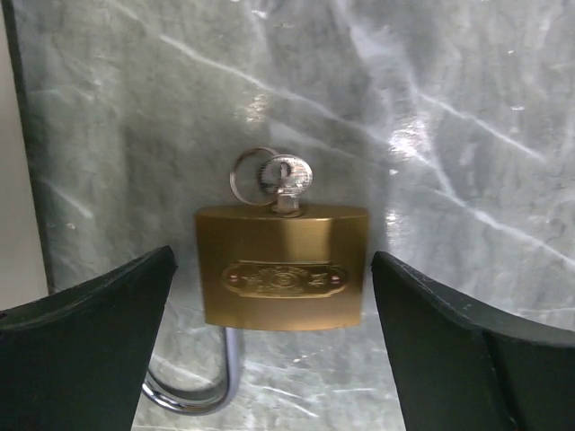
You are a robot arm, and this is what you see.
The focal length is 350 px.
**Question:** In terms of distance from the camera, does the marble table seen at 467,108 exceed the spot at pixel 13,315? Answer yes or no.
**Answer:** Yes.

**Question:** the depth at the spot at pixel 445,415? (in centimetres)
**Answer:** 8.0 cm.

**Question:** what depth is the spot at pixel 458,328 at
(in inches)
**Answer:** 2.9 in.

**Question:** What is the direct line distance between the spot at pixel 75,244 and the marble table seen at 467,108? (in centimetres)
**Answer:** 17.0 cm.

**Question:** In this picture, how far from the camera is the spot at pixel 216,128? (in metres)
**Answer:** 0.135 m.

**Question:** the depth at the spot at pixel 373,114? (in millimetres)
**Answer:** 132 mm.

